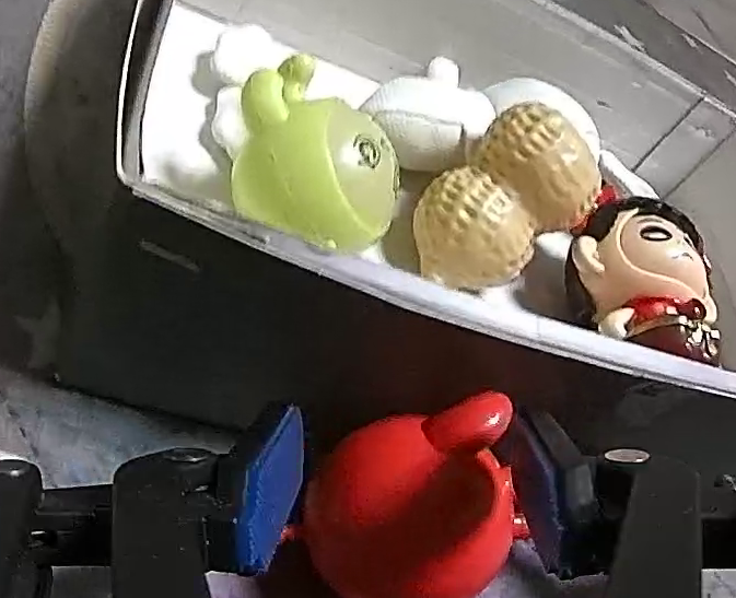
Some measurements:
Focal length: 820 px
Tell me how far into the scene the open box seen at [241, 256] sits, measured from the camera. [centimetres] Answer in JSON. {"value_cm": 14.8}
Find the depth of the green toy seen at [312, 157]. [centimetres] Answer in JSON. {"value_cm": 20.6}
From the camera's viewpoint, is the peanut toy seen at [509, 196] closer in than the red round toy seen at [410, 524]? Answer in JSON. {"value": false}
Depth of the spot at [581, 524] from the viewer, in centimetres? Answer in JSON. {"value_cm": 10.7}
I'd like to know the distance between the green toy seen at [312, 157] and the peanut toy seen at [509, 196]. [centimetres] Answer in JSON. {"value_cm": 7.4}
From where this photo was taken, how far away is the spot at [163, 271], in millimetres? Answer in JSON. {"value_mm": 152}
